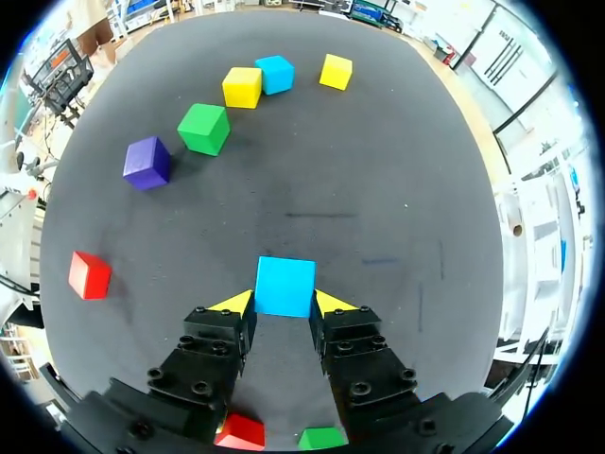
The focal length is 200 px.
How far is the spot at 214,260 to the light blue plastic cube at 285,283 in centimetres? 6.0 cm
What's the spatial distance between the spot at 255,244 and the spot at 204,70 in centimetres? 22.5 cm
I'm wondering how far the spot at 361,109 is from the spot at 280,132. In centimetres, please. 10.0 cm
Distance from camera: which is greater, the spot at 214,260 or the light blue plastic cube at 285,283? The spot at 214,260
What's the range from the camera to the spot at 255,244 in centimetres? 13.8 cm
